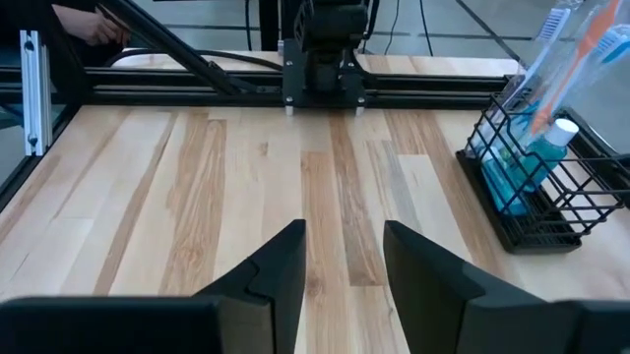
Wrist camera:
1. What three-part shift, in the hand's frame, reaches the toothbrush at column 602, row 21 in centimetres? No need to be exact.
Right by 24 cm, up by 9 cm and forward by 21 cm
